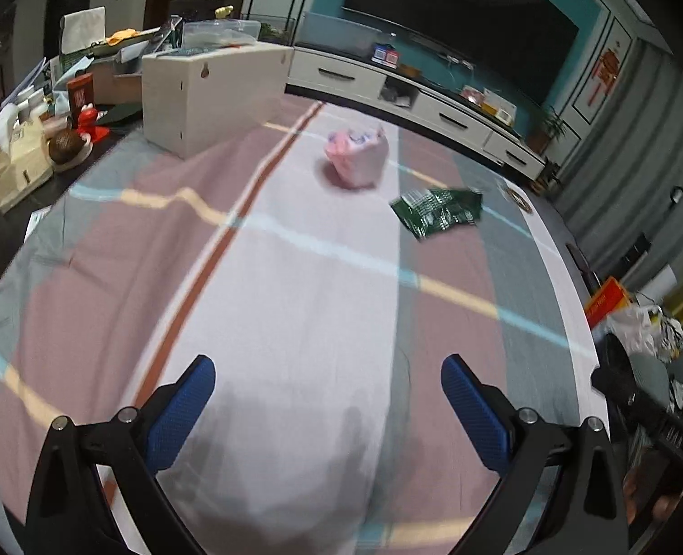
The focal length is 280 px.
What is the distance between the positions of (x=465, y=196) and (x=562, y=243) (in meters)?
2.062

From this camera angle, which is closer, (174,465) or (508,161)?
(174,465)

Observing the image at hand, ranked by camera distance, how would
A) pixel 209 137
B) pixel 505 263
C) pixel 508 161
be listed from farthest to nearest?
pixel 508 161
pixel 505 263
pixel 209 137

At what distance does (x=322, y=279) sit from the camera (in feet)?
0.710

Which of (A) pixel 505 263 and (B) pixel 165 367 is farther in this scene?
(A) pixel 505 263

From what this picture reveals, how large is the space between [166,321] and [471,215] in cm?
35.3

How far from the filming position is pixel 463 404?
85 millimetres

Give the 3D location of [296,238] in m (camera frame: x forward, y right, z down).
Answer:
(0.232, -0.038, -0.033)

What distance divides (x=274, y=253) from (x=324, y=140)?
22.7 cm

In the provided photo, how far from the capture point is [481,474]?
0.154m

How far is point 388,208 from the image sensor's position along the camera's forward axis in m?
0.300

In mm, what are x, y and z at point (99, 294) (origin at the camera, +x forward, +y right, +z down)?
(144, -174, 12)

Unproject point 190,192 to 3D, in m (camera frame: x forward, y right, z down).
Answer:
(0.214, -0.134, -0.077)

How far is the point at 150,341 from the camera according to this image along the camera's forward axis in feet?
0.472

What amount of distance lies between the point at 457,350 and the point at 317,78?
1821 millimetres

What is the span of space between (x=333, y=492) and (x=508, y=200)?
55.2cm

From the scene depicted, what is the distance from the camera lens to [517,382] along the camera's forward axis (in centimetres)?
21.5

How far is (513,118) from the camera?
1662 millimetres

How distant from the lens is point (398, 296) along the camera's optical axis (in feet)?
0.754

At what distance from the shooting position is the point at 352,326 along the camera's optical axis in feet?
0.654

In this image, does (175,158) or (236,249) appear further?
(175,158)

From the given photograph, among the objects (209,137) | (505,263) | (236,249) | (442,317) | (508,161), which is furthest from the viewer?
(508,161)

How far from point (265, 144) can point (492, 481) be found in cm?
42.2
